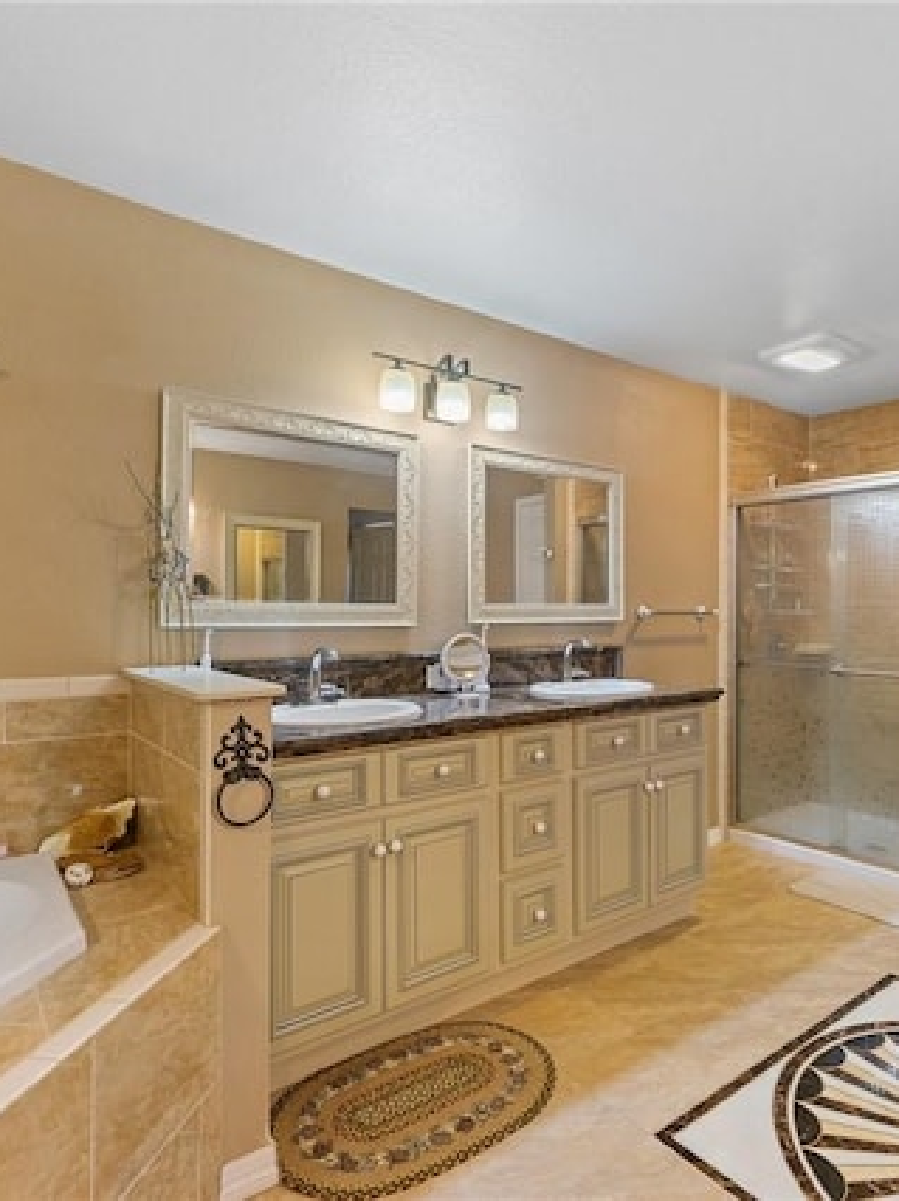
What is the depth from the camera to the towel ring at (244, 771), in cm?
157.9
